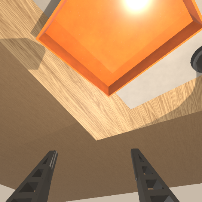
relative depth point (145, 75) wrt the bin at (118, 36) (cm):
8.2
point (5, 68) camera depth (cm):
150.6
Euclidean point (74, 58)–the bin at (118, 36) (cm):
14.4
point (60, 92) observed depth (cm):
53.5
depth of point (74, 58) (cm):
43.2
